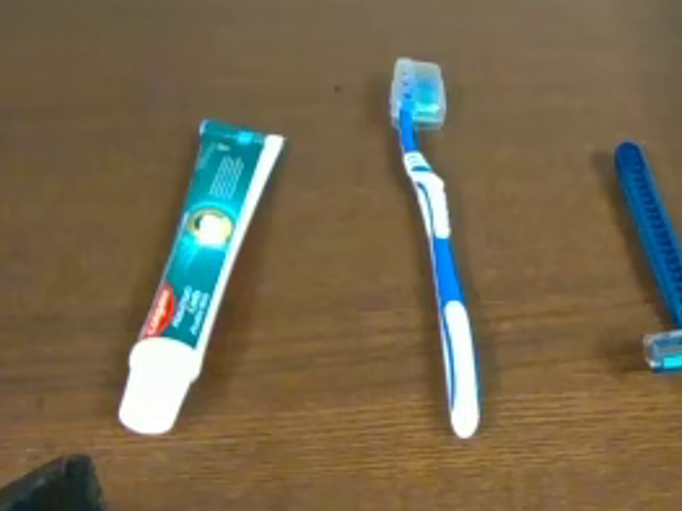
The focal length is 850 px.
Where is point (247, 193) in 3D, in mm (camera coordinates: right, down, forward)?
(-34, -24, 333)

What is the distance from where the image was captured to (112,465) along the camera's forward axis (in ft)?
0.91

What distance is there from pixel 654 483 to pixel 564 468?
0.03 m

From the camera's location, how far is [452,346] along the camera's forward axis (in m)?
0.28

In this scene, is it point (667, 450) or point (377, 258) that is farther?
point (377, 258)

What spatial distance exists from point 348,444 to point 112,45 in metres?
0.27

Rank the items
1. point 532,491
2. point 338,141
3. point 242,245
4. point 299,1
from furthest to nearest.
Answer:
point 299,1, point 338,141, point 242,245, point 532,491

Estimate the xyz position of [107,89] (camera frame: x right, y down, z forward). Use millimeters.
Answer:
(-105, -78, 418)

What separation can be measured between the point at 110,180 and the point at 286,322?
114 mm

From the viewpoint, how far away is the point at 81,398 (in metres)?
0.30

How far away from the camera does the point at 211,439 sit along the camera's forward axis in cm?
27.8

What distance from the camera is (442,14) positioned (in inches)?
17.19

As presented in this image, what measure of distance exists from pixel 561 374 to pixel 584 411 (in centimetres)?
1.5

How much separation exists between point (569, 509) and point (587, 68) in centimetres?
22.7

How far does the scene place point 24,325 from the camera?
1.056ft

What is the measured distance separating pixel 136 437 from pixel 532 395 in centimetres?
12.4

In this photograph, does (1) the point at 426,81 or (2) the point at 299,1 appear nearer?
(1) the point at 426,81

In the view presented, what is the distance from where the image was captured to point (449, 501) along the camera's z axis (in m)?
0.25

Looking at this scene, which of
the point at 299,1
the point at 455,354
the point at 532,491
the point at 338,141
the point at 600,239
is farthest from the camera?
the point at 299,1

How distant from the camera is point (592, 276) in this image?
30.1 cm

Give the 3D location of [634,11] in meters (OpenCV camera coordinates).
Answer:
(0.154, -0.130, 0.421)

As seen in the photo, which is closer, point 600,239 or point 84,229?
point 600,239

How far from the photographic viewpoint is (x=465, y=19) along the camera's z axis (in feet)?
1.41
